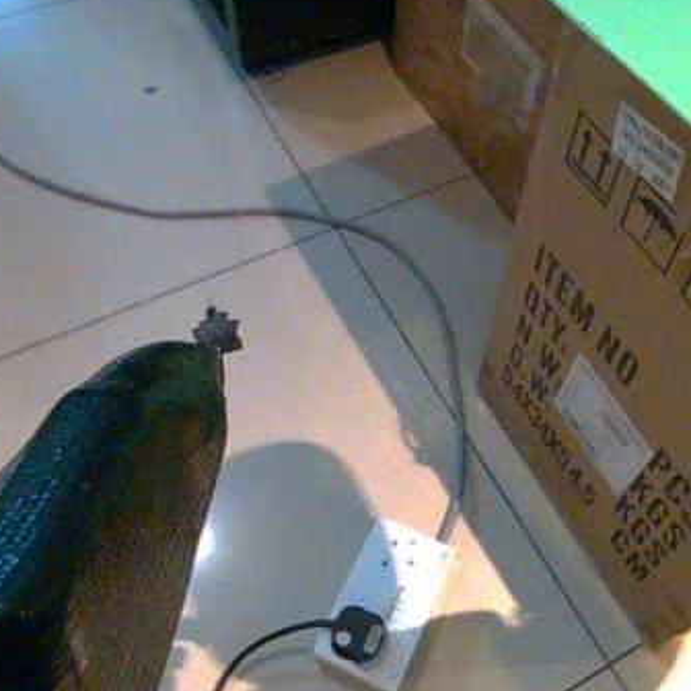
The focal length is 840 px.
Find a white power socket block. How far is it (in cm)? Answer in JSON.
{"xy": [399, 574], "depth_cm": 72.6}
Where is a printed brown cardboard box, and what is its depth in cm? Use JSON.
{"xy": [655, 266], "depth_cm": 51.2}
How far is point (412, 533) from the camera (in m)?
0.748
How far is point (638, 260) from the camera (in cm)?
52.6
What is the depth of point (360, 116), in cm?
103.7
